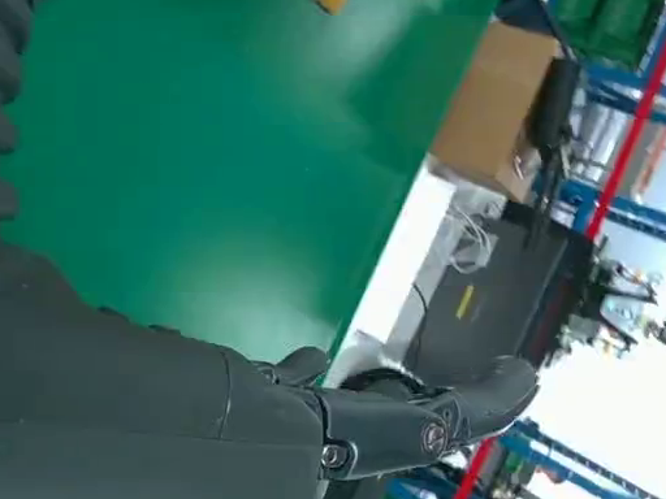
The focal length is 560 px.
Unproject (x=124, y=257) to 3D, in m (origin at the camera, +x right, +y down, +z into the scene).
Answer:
(-0.152, 0.006, 0.436)

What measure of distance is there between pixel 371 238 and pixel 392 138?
149mm

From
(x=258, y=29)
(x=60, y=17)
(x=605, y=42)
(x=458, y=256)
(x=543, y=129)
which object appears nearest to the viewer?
(x=60, y=17)

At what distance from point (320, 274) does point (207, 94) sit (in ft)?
1.04

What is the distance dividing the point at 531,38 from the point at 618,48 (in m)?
2.02

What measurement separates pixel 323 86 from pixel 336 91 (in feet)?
0.08

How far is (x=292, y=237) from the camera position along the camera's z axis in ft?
2.02

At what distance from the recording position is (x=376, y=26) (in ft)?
1.95

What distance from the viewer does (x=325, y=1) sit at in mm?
505

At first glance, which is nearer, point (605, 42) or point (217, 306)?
point (217, 306)

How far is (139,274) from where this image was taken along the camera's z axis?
0.46m

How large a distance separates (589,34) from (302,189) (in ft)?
8.07

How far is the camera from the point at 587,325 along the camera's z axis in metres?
4.25

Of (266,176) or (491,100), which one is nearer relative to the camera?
(266,176)

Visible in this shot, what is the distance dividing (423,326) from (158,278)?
701 mm

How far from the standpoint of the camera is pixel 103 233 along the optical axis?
1.347 feet

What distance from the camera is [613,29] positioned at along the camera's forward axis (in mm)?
2398

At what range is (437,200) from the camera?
862 millimetres

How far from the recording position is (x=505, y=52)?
0.79 m

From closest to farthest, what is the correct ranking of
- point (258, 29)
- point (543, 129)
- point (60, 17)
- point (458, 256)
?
point (60, 17) < point (258, 29) < point (543, 129) < point (458, 256)

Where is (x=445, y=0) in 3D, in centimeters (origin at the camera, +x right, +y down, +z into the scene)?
(14.1, -31.1, 68.9)

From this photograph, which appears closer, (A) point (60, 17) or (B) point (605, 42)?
(A) point (60, 17)

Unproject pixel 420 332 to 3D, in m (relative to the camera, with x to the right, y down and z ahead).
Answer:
(0.173, 0.161, 1.083)
